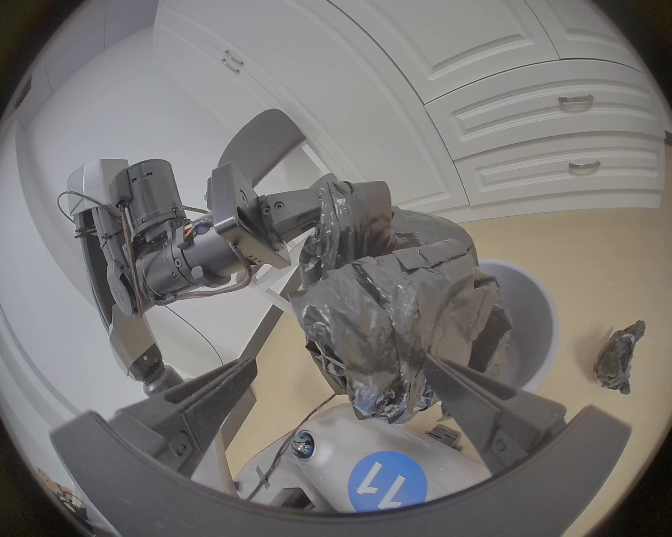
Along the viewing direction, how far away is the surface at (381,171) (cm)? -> 61.4 cm
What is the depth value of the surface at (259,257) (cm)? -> 12.4 cm
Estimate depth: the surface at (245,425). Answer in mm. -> 680 mm
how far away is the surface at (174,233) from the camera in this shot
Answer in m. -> 0.117 m
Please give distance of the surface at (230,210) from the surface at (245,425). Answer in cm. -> 109.8 cm
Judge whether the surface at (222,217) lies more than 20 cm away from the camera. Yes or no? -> no
